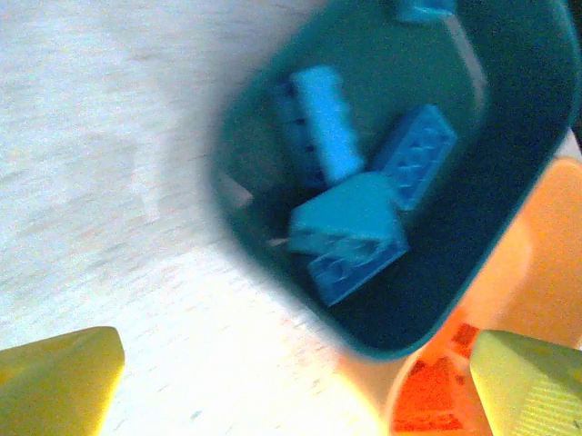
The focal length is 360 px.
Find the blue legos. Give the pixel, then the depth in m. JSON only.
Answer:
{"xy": [350, 222], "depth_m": 0.180}

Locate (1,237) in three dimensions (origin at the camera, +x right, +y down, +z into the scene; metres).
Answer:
(-0.129, 0.009, 0.156)

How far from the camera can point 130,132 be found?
0.174 m

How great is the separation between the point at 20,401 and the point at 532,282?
0.391 meters

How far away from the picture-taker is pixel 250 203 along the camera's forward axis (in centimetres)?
20.4

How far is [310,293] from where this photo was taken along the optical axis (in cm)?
22.3

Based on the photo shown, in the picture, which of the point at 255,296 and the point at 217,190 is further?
the point at 255,296

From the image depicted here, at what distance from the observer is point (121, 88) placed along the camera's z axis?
0.170m

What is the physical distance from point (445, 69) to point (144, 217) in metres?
0.231

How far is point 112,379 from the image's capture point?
0.090 meters

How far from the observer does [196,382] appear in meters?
0.208

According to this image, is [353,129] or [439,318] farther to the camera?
[353,129]

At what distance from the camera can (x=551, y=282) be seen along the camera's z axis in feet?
1.068

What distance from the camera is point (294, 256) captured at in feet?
0.722

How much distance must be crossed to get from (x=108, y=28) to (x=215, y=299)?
0.149 m

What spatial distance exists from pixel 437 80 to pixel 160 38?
190 millimetres

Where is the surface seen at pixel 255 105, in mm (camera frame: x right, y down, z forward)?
(-20, -62, 196)

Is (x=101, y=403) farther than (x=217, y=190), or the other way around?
(x=217, y=190)
